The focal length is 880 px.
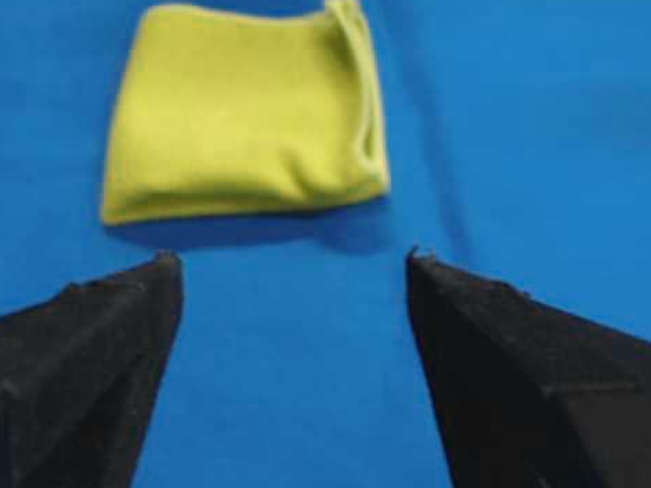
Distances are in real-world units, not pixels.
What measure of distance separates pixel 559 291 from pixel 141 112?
217 mm

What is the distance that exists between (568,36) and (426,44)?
0.077 meters

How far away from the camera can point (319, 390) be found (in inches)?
14.03

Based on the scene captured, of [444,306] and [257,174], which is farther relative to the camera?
[257,174]

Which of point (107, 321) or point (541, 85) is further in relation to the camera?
point (541, 85)

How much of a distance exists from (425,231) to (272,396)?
0.360ft

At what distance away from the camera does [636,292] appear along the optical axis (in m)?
0.379

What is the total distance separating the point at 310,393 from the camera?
356mm

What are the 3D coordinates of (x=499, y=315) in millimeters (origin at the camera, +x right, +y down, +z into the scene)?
(24, 10, 122)

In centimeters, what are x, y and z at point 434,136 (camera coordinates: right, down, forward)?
(5.5, -5.4, 44.7)

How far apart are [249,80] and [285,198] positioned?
0.266 feet

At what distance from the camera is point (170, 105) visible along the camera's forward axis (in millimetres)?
440

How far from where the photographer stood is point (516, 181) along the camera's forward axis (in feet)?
1.396

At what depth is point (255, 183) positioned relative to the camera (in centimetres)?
40.7

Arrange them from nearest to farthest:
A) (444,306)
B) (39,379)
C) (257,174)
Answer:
(39,379) → (444,306) → (257,174)

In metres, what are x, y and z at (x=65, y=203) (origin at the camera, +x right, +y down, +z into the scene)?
(-0.128, -0.020, 0.430)

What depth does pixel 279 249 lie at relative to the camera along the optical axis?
0.407m

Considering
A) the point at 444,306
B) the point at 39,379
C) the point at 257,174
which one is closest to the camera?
the point at 39,379

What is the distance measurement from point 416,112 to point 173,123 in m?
0.125

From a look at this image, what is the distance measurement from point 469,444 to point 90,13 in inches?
18.00

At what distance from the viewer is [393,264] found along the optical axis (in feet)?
1.307

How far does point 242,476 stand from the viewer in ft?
1.092
